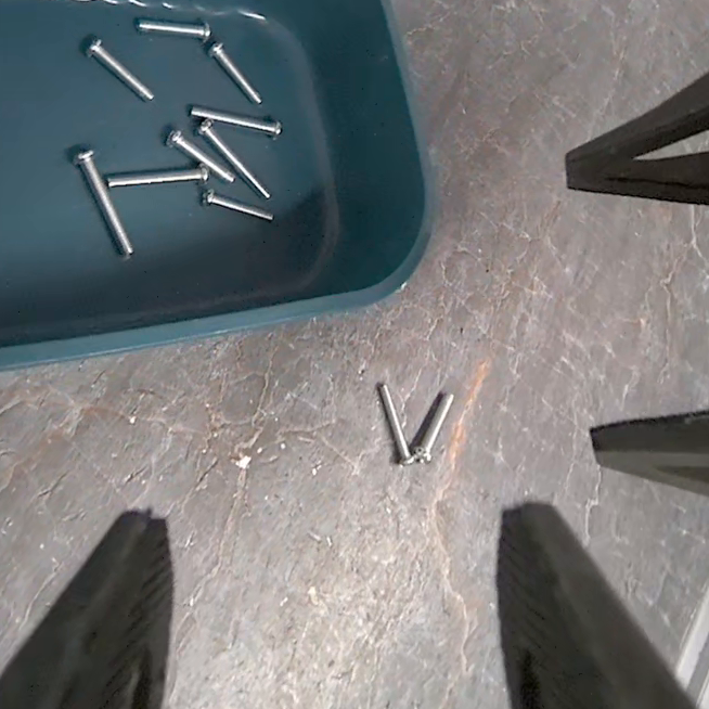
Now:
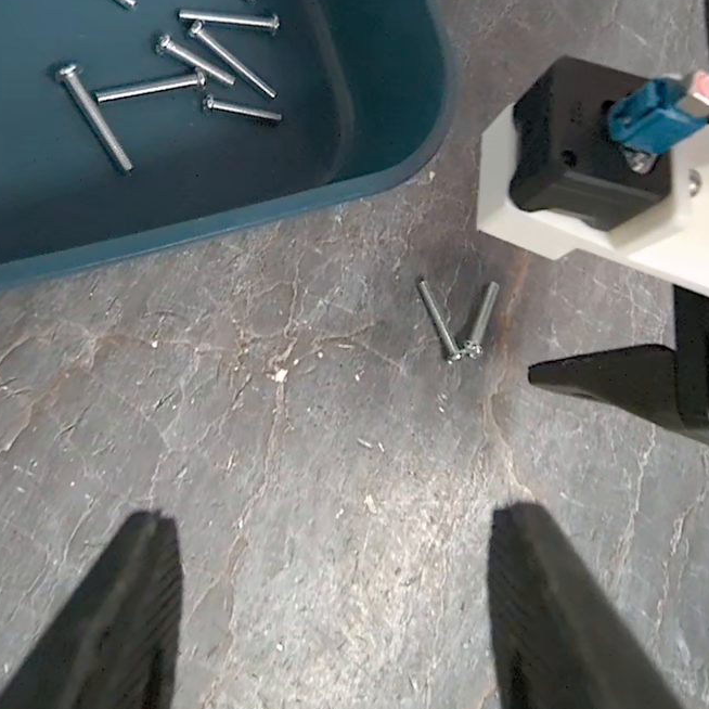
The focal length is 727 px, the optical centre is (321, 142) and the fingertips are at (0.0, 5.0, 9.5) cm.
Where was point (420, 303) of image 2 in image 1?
[379, 405]
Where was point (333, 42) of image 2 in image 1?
[327, 153]
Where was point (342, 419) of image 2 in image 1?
[295, 510]
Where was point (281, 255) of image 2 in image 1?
[257, 347]
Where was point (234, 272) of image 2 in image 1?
[213, 359]
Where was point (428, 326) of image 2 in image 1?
[385, 429]
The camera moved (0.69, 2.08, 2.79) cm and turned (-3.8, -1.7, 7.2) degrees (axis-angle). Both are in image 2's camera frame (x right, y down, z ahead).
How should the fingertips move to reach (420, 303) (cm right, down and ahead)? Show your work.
In image 1: (379, 405)
Lens distortion: small, but non-square pixels can throw off triangulation
Estimated depth ≈ 30.0 cm
Right of the camera ≈ 4.1 cm
Down from the camera ≈ 6.2 cm
Offset = (right, down, depth) - fingertips = (4.1, 6.2, 30.0) - (0.0, 5.0, 9.5) = (4.1, 1.2, 20.5) cm
If I closed now, would that point be between the fingertips? no
